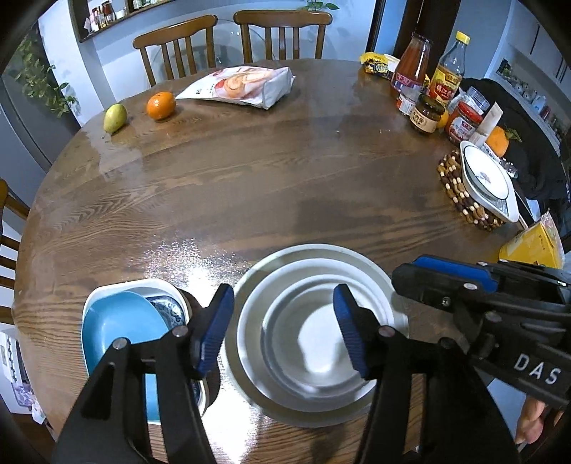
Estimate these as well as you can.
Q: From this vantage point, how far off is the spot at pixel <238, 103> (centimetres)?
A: Depth: 33.3cm.
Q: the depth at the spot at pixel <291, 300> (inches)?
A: About 5.9in from the camera.
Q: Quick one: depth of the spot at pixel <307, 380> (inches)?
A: Depth: 5.0in.
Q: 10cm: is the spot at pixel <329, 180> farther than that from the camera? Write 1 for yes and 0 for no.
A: 1
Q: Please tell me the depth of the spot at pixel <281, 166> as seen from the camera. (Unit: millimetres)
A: Around 279mm.
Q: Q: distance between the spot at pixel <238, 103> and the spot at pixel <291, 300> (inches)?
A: I'd say 13.6in.
